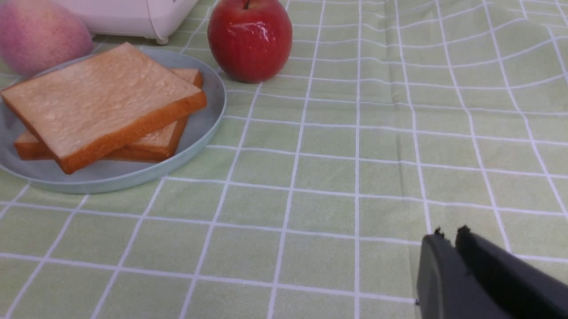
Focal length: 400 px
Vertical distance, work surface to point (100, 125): 1.4 inches
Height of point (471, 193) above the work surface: 0.0 inches
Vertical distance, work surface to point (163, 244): 0.0 inches
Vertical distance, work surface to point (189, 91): 1.4 inches
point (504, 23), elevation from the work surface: 0.9 inches
